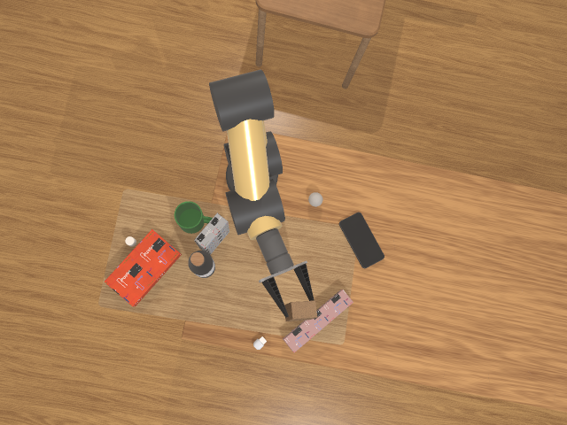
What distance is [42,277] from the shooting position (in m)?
2.023

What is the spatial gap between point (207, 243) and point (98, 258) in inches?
37.69

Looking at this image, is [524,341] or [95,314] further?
[95,314]

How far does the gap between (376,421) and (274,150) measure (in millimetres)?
1279

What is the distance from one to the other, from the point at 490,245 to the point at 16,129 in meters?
1.824

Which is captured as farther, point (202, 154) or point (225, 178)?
point (202, 154)

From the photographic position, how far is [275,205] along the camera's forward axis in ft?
4.071

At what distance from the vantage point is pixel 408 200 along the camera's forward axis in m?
1.509

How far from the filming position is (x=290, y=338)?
4.513 feet

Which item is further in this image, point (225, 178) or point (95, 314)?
point (95, 314)

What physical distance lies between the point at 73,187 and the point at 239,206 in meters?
1.135

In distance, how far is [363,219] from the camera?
147.9cm

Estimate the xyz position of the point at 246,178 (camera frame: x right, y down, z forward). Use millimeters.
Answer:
(-85, -78, 1212)

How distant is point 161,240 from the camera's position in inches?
55.01

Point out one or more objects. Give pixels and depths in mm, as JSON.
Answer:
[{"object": "mug", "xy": [190, 217], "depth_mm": 1447}, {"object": "box", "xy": [213, 234], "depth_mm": 1272}, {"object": "phone", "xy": [361, 240], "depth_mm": 1467}]

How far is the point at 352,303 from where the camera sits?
55.30 inches

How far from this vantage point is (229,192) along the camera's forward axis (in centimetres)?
125.9

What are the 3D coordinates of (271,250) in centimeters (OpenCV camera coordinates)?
(-2.8, 8.9, 124.1)
